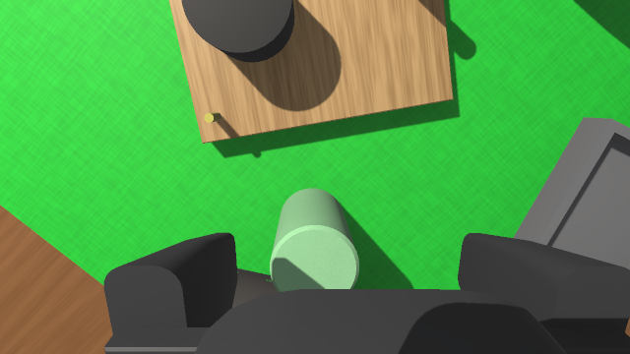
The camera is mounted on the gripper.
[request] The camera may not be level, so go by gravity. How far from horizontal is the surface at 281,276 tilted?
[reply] 0°
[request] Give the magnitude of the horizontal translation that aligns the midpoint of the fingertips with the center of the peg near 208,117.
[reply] 7cm
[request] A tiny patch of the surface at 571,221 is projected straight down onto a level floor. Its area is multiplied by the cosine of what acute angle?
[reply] 0°
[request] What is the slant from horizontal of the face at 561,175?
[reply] 90°
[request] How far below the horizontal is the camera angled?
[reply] 79°
